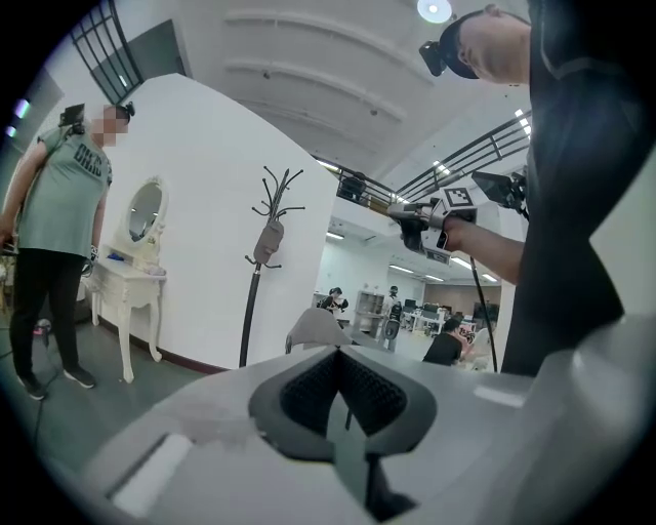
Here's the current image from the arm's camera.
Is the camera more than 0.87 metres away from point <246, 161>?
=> Yes
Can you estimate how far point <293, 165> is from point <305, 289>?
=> About 1.2 metres
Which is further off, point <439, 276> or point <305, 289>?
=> Point <439, 276>
